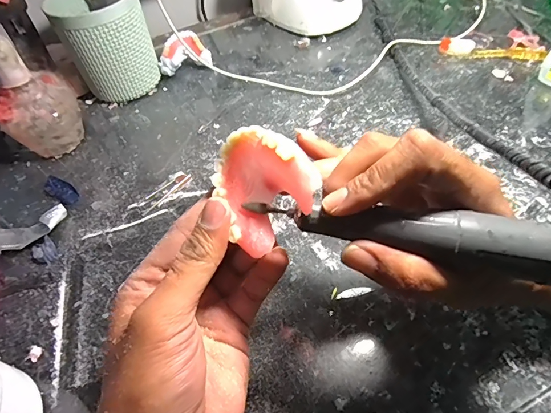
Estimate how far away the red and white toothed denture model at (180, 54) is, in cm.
48.3
